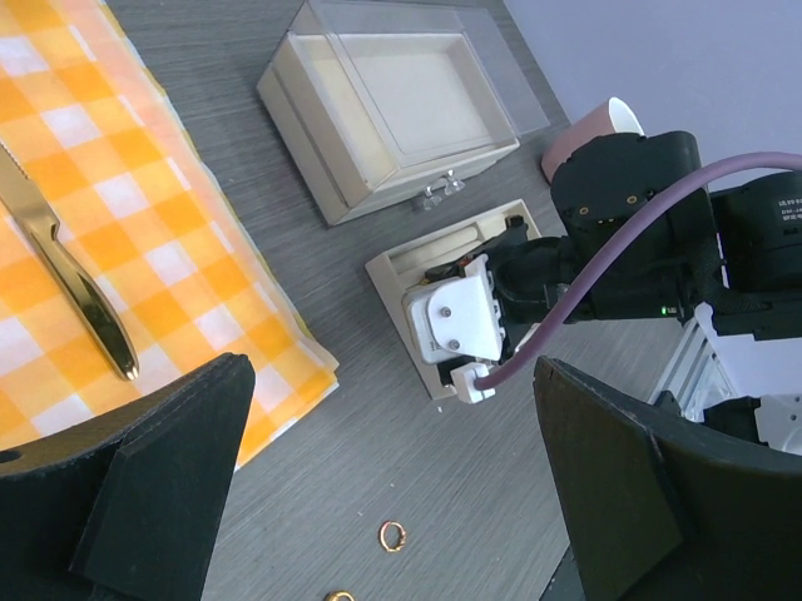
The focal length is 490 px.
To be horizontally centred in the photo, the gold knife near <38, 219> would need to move right.
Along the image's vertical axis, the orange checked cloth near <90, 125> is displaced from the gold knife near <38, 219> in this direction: up.
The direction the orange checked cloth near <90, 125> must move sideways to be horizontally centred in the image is right.
